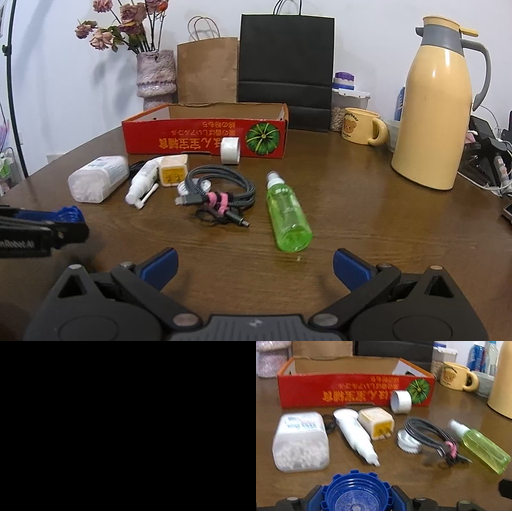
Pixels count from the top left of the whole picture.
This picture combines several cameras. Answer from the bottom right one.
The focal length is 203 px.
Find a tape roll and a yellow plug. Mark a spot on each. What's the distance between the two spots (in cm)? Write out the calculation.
Tape roll: at (401, 401), depth ≈ 36.6 cm
Yellow plug: at (376, 422), depth ≈ 29.1 cm
Offset in the image plane ≈ 7.2 cm
Depth offset = 36.6 - 29.1 = 7.5 cm
Distance = √(offset in the image plane² + depth offset²) = √(7.2² + 7.5²) = 10.4 cm
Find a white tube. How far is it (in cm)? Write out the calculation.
Position in the image: (356, 436)
Edges: (348, 442), (367, 433)
Apparent size = √((367 - 348)² + (442 - 433)²) = 21 px
True size ≈ 2.9 cm
Distance from the camera = focal length × true size / apparent size = 203 × 2.9 / 21 = 28.0 cm
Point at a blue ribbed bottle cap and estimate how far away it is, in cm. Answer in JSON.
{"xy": [356, 501], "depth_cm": 14.6}
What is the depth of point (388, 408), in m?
0.417
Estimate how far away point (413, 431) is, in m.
0.279
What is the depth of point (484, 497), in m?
0.210
